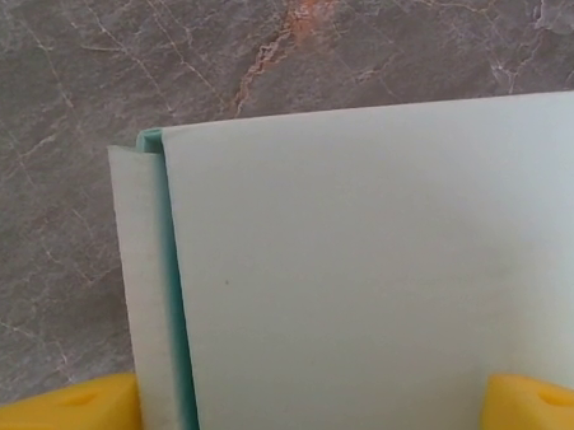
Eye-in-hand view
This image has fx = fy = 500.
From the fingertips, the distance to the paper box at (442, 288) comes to 3.1 cm.
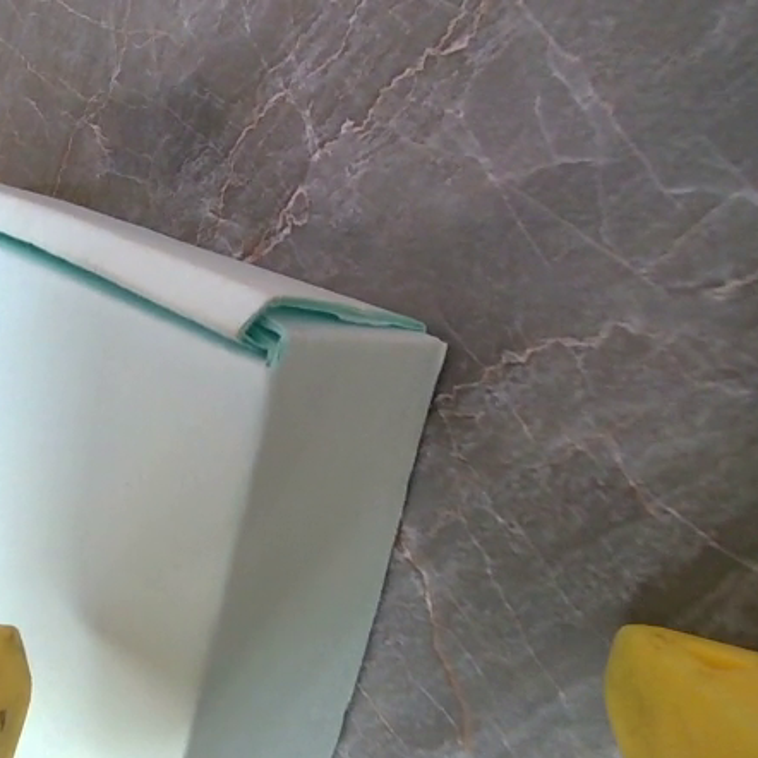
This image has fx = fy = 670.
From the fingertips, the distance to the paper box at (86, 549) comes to 3.7 cm.
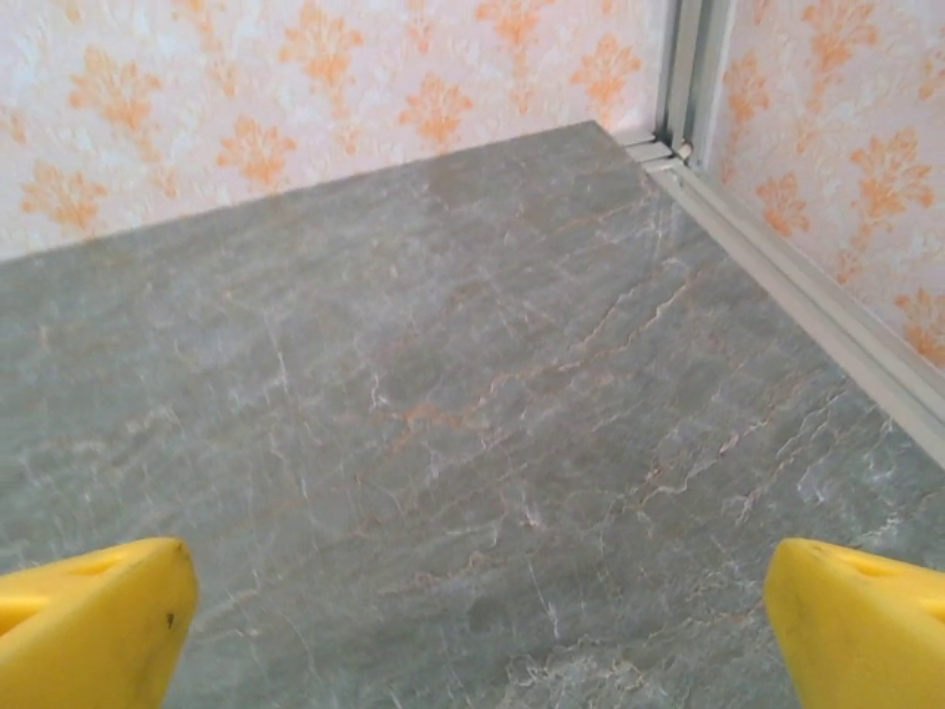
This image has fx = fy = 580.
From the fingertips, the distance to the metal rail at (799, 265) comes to 35.1 cm.
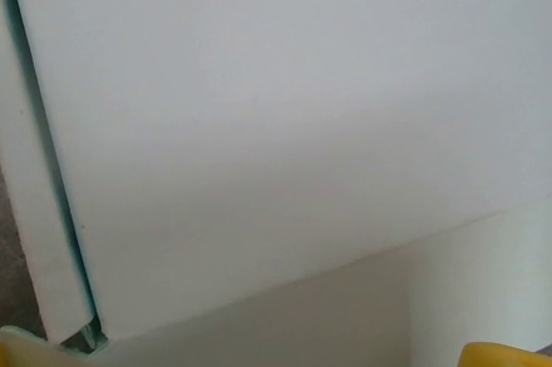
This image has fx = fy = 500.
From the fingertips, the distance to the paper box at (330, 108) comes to 5.2 cm.
